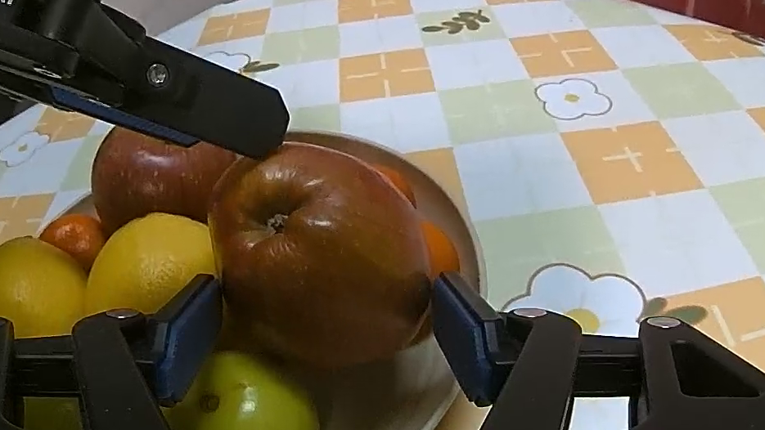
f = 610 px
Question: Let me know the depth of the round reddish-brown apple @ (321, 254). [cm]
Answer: 12.4 centimeters.

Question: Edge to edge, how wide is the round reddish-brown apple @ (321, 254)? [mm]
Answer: Best guess: 45 millimeters.

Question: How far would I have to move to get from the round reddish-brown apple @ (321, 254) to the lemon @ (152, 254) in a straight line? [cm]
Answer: Estimated: 8.2 centimeters.

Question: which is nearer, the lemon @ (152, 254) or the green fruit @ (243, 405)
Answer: The green fruit is closer.

